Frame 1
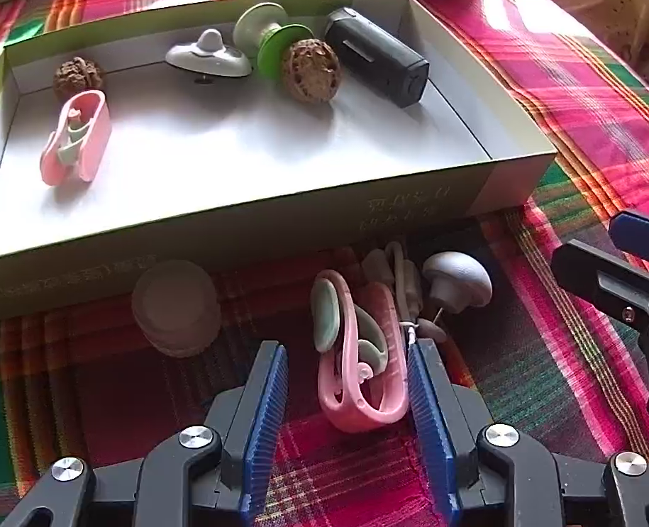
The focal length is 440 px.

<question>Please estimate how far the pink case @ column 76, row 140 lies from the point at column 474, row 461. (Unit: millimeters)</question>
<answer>It's about 189 millimetres.</answer>
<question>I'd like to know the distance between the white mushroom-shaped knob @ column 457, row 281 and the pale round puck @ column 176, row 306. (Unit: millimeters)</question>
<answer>Close to 89 millimetres.</answer>
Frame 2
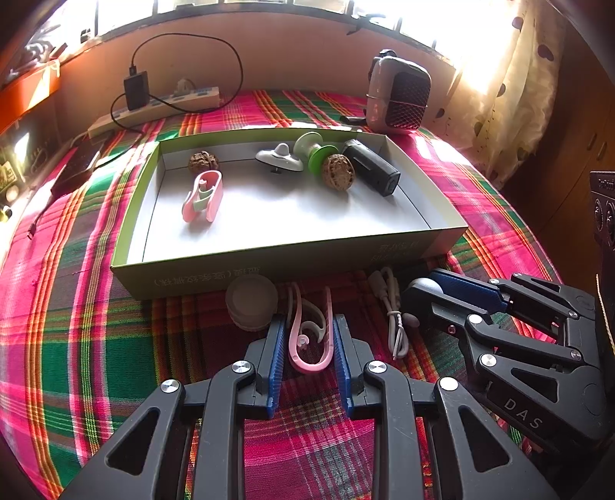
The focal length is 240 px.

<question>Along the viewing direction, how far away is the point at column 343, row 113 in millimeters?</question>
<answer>It's roughly 367 millimetres from the lens.</answer>
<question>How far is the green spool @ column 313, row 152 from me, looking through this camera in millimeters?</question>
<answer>200 millimetres from the camera.</answer>
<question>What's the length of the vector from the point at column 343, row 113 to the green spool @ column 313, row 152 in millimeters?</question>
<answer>~245 millimetres</answer>
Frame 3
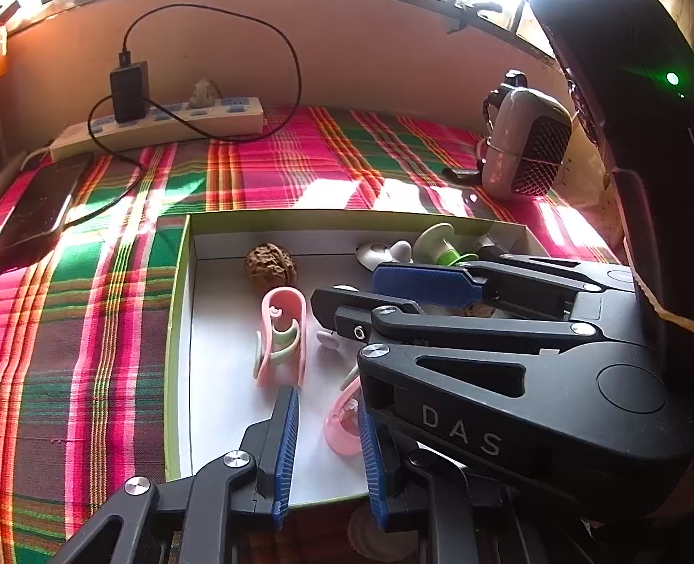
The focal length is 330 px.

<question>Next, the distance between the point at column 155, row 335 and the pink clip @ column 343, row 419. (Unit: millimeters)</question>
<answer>Around 104 millimetres.</answer>
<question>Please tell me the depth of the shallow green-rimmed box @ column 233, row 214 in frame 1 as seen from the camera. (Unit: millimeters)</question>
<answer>I'd say 127 millimetres.</answer>
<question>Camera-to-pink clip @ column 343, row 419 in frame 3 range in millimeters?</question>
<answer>124 millimetres or so.</answer>
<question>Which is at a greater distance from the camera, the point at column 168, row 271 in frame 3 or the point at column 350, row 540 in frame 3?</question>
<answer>It's the point at column 168, row 271 in frame 3.</answer>
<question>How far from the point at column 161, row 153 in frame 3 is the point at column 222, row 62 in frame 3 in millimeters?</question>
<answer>About 181 millimetres apart.</answer>
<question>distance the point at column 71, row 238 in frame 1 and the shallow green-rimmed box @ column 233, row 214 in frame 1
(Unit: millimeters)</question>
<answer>Roughly 49 millimetres in a straight line.</answer>
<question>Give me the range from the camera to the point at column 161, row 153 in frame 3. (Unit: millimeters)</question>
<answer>280 millimetres or so.</answer>
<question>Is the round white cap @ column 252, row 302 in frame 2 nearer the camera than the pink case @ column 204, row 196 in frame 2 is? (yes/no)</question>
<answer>Yes</answer>
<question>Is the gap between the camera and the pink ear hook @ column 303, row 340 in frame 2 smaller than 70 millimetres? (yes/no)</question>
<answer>No</answer>
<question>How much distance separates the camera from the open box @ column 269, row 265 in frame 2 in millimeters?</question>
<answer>It's 125 millimetres away.</answer>
